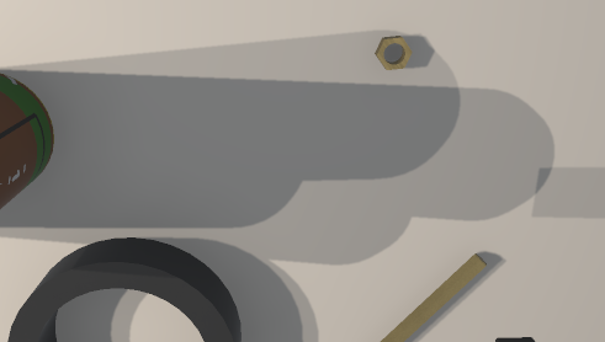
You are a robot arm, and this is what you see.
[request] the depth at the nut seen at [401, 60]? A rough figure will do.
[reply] 26 cm.
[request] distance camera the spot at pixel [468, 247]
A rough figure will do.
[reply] 29 cm.
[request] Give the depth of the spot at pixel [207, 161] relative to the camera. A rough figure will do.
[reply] 28 cm.
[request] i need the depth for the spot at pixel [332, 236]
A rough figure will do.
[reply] 29 cm.
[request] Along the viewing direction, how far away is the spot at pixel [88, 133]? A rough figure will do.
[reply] 27 cm.
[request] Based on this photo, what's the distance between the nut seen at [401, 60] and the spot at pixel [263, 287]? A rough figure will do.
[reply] 12 cm.
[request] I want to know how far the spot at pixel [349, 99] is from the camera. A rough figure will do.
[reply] 27 cm.
